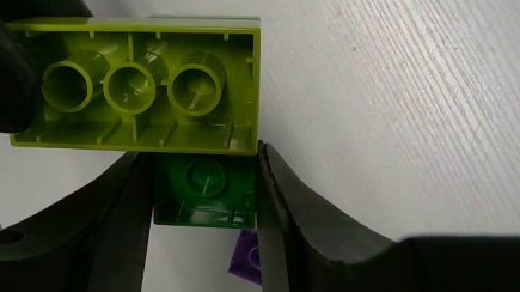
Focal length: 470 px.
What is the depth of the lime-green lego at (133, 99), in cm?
11.5
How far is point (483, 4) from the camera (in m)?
0.273
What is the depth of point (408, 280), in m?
0.037
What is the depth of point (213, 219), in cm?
14.3
